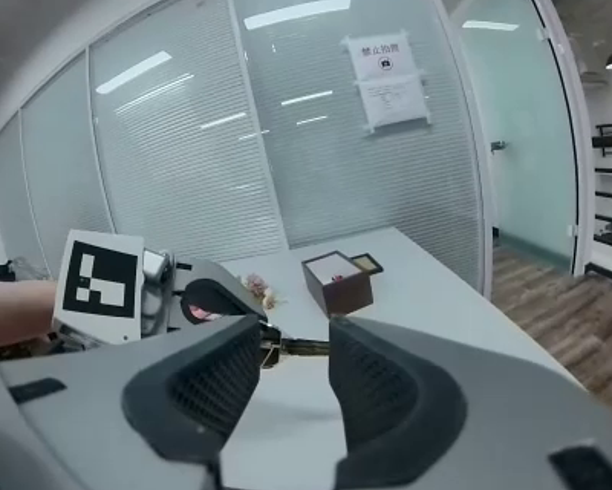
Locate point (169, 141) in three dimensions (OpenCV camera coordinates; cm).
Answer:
(-75.1, -54.5, 105.7)

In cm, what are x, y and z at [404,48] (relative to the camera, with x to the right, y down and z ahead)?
(51.3, -95.5, 85.5)

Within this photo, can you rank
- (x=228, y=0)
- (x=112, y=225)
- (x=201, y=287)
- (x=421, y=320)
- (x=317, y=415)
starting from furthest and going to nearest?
(x=112, y=225)
(x=228, y=0)
(x=421, y=320)
(x=317, y=415)
(x=201, y=287)

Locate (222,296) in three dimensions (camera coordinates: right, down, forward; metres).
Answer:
(-0.089, 0.057, 0.242)

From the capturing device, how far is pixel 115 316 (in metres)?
0.139

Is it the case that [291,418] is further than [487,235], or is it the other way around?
[487,235]

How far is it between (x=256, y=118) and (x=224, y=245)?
2.253ft

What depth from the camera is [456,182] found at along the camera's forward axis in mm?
1068

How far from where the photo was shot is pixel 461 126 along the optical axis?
97.5 cm

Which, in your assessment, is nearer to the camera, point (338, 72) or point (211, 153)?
point (338, 72)

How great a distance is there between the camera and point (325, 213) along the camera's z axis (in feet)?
3.749

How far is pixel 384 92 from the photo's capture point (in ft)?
3.067

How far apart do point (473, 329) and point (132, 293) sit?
0.545 meters

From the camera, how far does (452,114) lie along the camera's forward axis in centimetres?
95.8

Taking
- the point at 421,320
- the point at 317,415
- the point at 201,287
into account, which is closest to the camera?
the point at 201,287

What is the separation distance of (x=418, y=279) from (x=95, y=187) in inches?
72.86

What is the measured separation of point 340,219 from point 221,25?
48.81 inches

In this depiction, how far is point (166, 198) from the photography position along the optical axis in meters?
1.154

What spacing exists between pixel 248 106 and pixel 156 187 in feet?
2.282

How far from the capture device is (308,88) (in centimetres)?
95.4

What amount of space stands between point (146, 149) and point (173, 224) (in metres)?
0.469

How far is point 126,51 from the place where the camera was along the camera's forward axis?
2.910 ft
